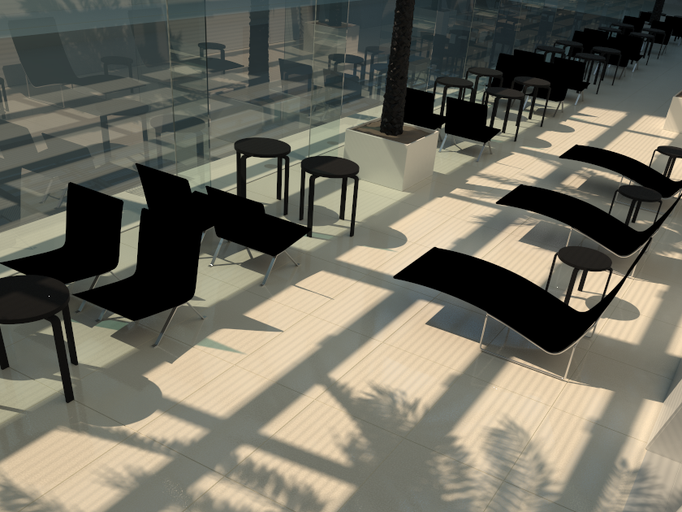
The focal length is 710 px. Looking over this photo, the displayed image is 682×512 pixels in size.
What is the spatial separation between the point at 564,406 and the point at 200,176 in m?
5.01

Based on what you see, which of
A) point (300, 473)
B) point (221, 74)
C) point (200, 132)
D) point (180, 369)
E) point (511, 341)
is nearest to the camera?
point (300, 473)

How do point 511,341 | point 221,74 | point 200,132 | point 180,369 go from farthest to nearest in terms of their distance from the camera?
point 221,74, point 200,132, point 511,341, point 180,369

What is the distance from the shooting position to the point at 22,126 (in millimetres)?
6912

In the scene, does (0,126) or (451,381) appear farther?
(0,126)

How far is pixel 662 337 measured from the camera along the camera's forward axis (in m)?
7.03

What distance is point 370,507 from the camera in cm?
455

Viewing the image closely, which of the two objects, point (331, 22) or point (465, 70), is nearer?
point (331, 22)

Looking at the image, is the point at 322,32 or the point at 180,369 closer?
the point at 180,369

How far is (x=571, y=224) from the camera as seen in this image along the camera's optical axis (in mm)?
8475

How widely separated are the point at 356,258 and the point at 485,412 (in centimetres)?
299

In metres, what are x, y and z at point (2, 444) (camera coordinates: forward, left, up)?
(4.88, 2.37, -1.31)

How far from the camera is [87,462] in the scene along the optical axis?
4773 millimetres

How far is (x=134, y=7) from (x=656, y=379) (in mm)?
6232

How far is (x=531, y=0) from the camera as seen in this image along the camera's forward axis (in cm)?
1717

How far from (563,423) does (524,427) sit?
355 millimetres

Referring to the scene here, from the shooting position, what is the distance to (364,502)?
181 inches

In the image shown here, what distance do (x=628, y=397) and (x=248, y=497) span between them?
348cm

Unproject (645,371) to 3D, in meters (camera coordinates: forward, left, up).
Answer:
(6.41, -2.83, -1.06)

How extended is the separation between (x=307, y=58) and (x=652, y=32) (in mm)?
16550

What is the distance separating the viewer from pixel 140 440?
5025 mm

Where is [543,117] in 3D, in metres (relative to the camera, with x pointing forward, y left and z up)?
(14.26, -3.91, 2.61)

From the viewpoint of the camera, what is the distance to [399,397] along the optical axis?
5.75m
